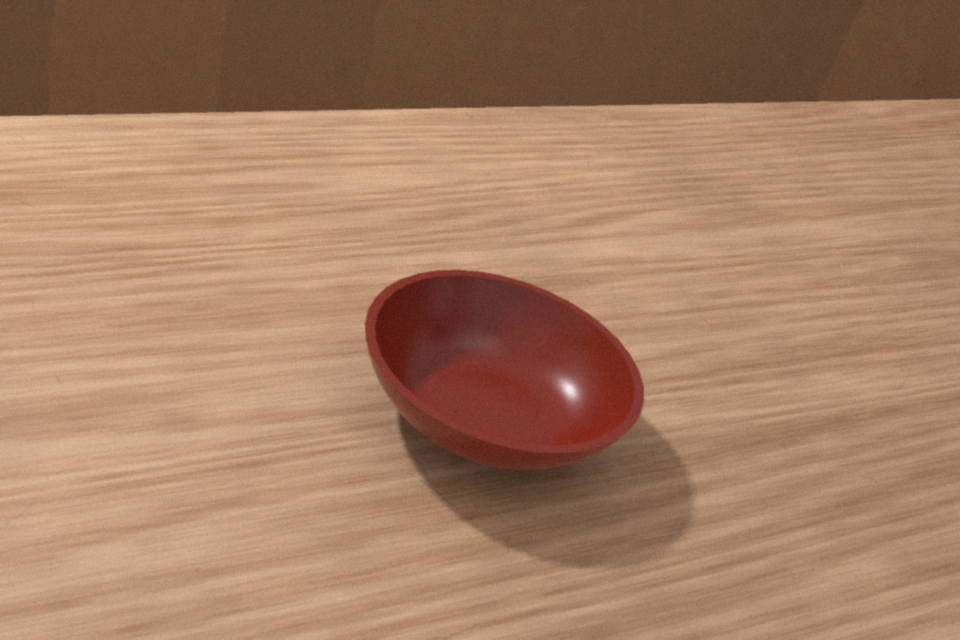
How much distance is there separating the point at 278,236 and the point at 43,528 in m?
0.160

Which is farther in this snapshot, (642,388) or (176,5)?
(176,5)

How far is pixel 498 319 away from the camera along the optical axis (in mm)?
493

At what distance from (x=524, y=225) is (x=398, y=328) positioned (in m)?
0.113

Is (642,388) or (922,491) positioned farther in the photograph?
(922,491)

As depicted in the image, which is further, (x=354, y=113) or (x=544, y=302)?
(x=354, y=113)

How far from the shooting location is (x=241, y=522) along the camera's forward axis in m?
0.407

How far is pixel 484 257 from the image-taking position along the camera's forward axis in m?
0.546

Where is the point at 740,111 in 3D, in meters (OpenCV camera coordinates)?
(0.116, -0.093, 0.708)

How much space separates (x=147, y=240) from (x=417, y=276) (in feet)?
0.288

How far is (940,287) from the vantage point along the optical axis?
2.048ft

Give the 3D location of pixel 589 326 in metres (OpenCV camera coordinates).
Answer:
(0.034, 0.002, 0.487)

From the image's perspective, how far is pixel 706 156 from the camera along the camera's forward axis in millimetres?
660

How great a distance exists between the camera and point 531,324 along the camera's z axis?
0.493 meters

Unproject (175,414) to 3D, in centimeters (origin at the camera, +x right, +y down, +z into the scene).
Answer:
(-8.3, 2.6, 43.4)

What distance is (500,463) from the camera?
434 millimetres

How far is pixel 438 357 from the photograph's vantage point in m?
0.482

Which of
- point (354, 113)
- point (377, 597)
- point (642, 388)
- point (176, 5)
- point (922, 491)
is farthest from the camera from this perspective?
point (176, 5)

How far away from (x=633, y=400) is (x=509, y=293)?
58 mm

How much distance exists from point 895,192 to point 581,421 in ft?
0.899

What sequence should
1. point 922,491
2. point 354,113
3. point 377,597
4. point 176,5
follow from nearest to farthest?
1. point 377,597
2. point 922,491
3. point 354,113
4. point 176,5

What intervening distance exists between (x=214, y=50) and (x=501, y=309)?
31.8 centimetres

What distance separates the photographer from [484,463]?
1.443 feet
